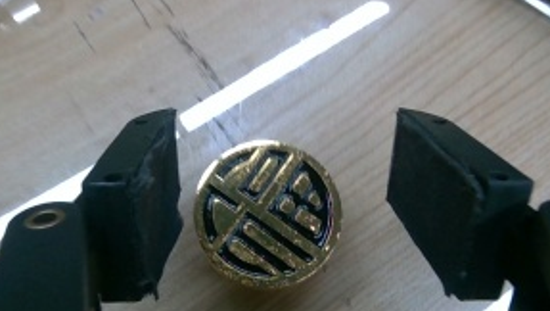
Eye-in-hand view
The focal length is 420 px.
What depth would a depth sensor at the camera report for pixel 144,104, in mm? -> 129
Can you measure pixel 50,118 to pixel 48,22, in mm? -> 37
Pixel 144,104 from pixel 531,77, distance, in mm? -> 128
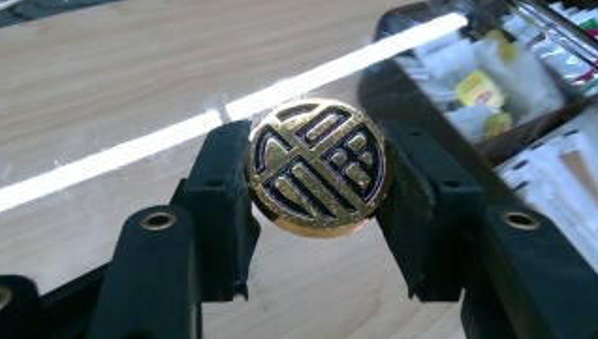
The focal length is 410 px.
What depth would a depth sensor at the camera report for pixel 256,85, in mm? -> 339
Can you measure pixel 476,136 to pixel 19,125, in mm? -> 322
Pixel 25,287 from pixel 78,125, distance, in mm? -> 268
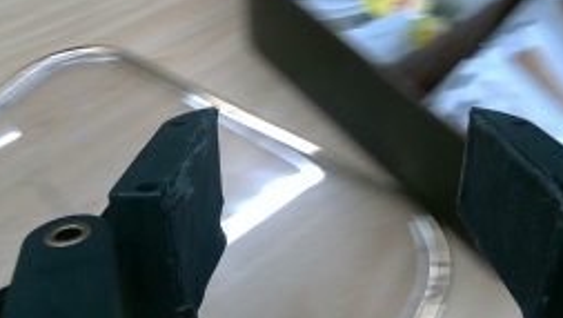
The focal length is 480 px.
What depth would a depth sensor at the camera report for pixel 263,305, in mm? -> 206
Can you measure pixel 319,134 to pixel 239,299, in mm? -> 97
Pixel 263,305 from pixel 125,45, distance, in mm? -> 180
